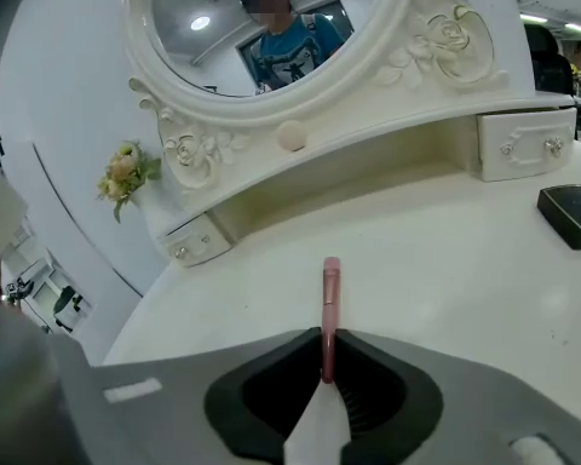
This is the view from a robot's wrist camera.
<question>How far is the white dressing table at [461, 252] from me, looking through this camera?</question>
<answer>9.9 cm</answer>
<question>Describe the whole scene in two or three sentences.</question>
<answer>A gripper with black fingertips is at a slim pink stick on a white dressing table. Behind it are a carved mirror frame with rose decorations, small drawers and a bunch of artificial-looking flowers. A person in a blue top is reflected in the mirror, and a dark object sits at the right edge of the tabletop.</answer>
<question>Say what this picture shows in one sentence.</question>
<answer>A close view from a gripper with black fingertips reaching a thin pink stick on a white, ornate dressing table with a mirror.</answer>
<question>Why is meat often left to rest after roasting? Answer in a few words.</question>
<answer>To keep it juicy</answer>
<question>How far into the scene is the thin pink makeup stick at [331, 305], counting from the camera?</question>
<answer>12.3 cm</answer>
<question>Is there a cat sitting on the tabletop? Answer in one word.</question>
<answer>No</answer>
